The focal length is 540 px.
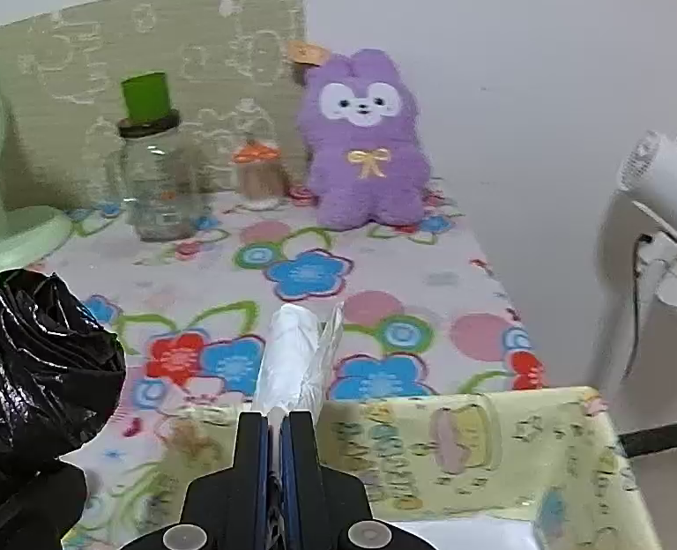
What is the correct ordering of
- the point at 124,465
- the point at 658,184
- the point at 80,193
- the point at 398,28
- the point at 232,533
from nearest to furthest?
the point at 232,533, the point at 124,465, the point at 658,184, the point at 398,28, the point at 80,193

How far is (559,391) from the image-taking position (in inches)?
9.26

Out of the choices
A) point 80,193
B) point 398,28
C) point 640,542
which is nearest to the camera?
point 640,542

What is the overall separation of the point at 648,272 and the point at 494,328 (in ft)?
1.187

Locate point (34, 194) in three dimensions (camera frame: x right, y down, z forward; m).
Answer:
(-0.439, -0.122, 0.698)

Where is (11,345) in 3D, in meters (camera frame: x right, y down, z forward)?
(-0.076, 0.016, 0.109)

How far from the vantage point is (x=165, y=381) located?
0.394 meters

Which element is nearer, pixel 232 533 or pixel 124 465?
pixel 232 533

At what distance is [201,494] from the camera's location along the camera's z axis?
92 mm

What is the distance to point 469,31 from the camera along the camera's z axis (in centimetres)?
63.5

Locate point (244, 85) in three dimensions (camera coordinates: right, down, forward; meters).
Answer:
(-0.115, -0.241, 0.655)

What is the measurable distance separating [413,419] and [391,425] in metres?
0.010

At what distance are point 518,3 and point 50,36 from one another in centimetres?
61.0

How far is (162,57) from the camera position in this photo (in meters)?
0.626

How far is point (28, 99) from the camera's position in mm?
628

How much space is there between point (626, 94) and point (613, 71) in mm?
41

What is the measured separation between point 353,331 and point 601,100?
0.533 m

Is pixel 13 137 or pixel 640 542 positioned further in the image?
pixel 13 137

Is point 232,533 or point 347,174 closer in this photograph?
point 232,533

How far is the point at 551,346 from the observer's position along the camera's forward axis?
2.955ft

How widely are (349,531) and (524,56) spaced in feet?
2.322

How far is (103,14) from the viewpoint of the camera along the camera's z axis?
586 mm

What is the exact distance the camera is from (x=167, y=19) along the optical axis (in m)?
0.602
